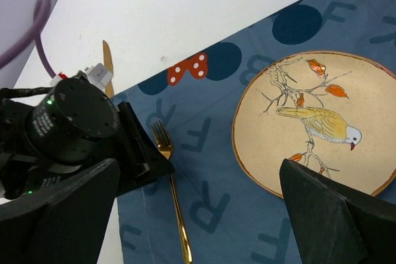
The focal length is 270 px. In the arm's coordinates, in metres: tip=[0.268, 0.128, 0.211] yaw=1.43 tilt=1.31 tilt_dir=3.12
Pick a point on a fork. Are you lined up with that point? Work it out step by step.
Fork: at (172, 196)
Where the gripper would land if lowered vertically: (274, 211)
Error right in the image ≈ -0.139 m
Error up in the image ≈ 0.029 m
Image right, in the arm's axes = (cos(yaw), sin(yaw)) = (cos(1.43), sin(1.43)) = (0.140, 0.990)
Image up, in the arm's axes = (-sin(yaw), cos(yaw)) = (-0.990, 0.140)
Move = error right · image right + error up · image up = -0.139 · (0.140, 0.990) + 0.029 · (-0.990, 0.140) = (-0.048, -0.134) m
Goal = tip + move = (0.268, 0.128) + (-0.048, -0.134) = (0.220, -0.006) m
Distance to move = √((-0.048)² + (-0.134)²) = 0.142 m
Lined up (within 0.02 m)? 0.142 ≥ 0.02, so no
